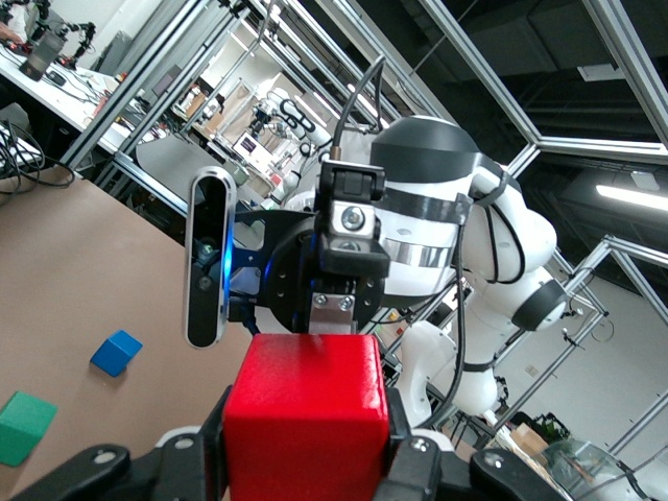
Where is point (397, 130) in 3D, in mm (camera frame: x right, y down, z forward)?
(52, -108, 350)

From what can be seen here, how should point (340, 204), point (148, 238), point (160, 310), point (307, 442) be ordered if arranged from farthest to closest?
point (148, 238), point (160, 310), point (340, 204), point (307, 442)

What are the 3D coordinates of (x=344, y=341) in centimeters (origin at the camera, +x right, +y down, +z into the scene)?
(0.3, 3.4, 15.7)

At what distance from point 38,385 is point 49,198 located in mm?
662

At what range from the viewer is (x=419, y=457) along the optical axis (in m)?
0.109

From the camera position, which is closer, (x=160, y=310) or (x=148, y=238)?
(x=160, y=310)

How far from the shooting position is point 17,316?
64.4 centimetres

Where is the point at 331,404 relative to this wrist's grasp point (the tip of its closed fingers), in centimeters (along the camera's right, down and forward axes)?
(0.9, -1.7, -4.1)

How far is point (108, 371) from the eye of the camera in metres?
0.686

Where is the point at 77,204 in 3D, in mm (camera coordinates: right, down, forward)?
(-737, -145, 1139)

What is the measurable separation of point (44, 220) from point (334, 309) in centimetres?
103.4

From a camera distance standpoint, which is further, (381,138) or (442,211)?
(381,138)

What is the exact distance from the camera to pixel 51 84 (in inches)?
83.76

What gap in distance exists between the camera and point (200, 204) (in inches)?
7.96

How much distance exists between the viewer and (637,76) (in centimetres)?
91.3

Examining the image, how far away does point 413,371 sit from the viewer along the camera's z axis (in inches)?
37.77

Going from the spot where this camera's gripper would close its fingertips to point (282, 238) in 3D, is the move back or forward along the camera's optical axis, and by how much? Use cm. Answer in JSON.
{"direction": "forward", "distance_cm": 7.6}

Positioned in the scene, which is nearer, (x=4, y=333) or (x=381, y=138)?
(x=381, y=138)

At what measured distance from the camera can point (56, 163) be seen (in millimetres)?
1225

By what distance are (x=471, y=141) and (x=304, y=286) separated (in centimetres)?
24.3

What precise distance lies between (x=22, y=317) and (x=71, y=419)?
20.8 cm

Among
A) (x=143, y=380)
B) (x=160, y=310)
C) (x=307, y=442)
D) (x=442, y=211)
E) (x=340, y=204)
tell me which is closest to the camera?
(x=307, y=442)

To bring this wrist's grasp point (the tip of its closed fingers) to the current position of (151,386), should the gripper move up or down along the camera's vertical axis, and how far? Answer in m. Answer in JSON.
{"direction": "down", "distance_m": 0.179}

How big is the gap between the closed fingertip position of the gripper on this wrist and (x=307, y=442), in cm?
4.4

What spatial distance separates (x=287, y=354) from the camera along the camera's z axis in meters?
0.150

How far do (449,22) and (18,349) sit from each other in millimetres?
1431

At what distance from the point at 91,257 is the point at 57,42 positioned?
1644 mm
